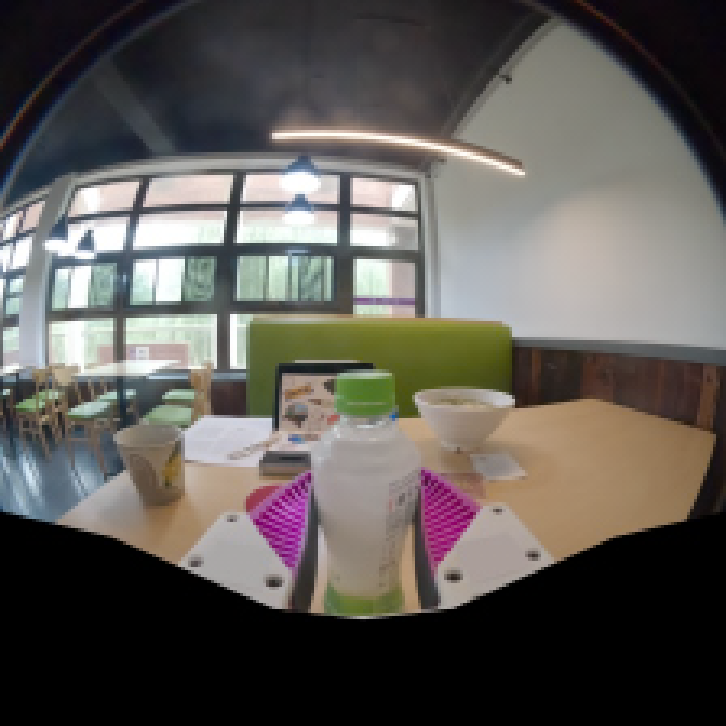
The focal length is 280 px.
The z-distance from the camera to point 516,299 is 1.59 m.
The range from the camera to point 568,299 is 1.12 m.
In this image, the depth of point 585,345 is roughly 0.82 m.
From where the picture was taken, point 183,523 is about 0.23 m away.
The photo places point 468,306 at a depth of 2.25 m.
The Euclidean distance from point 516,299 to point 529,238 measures 0.41 m.
